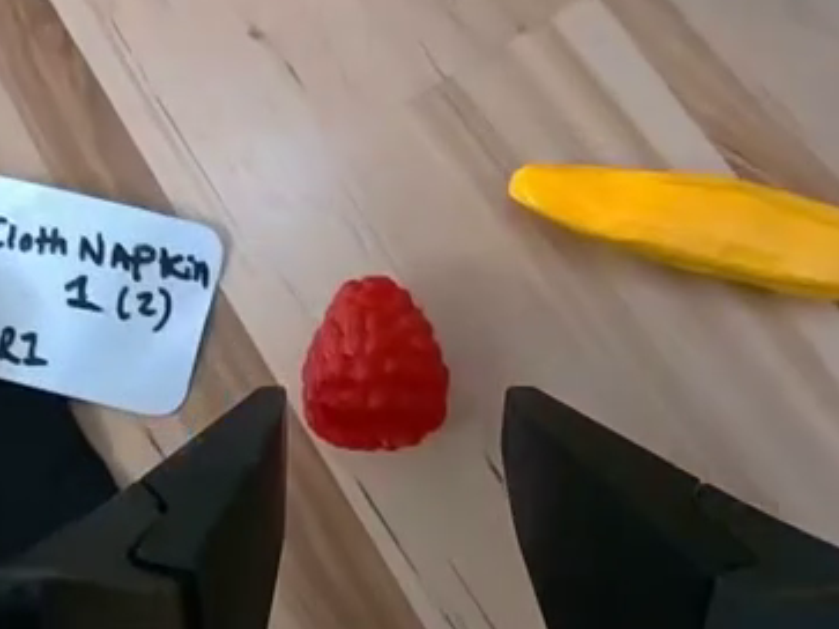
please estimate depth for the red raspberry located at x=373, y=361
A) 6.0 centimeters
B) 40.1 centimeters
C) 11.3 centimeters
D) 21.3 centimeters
C
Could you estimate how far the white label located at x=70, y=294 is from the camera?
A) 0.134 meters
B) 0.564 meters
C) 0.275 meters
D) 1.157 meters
A
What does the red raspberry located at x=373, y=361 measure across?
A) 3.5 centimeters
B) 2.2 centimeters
B
